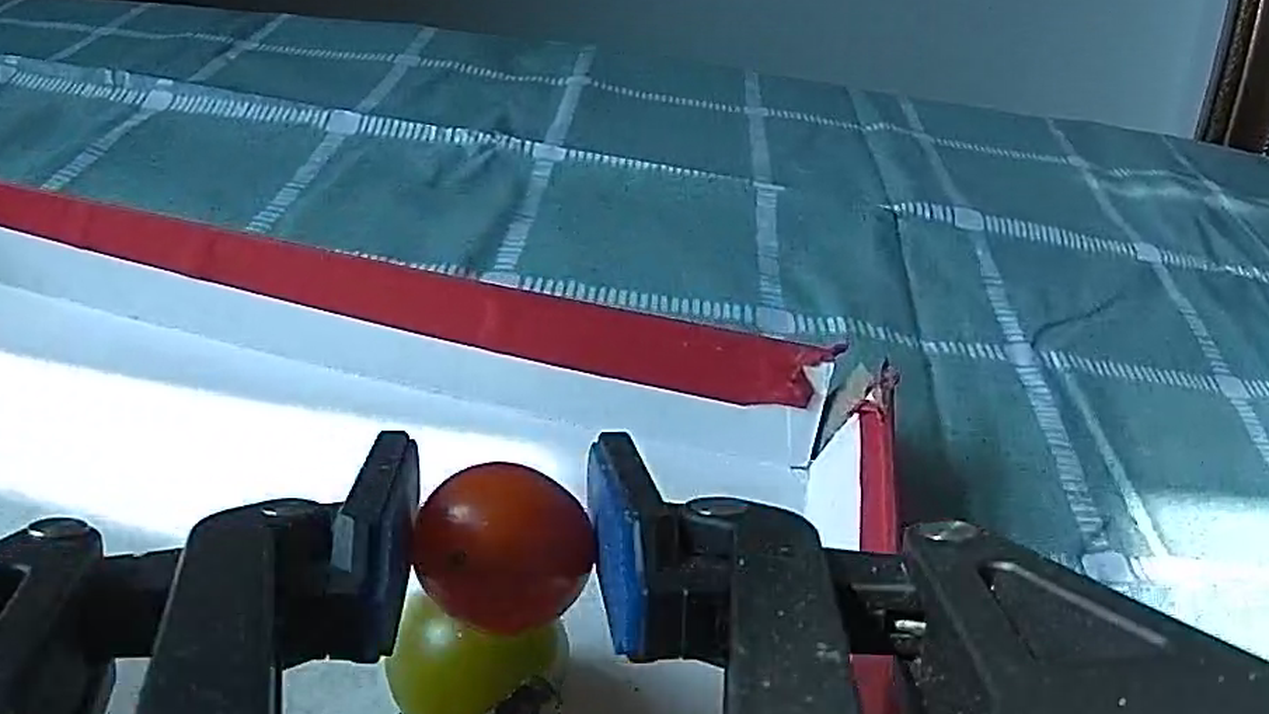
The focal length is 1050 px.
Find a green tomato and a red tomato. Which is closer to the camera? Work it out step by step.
Green tomato: pixel (453, 674), depth ≈ 17.2 cm
Red tomato: pixel (499, 542), depth ≈ 11.8 cm
Depths: 11.8 < 17.2
Closer to the camera: red tomato
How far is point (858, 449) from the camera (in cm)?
23.7
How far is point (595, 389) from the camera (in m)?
0.271
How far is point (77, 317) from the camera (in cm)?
29.9
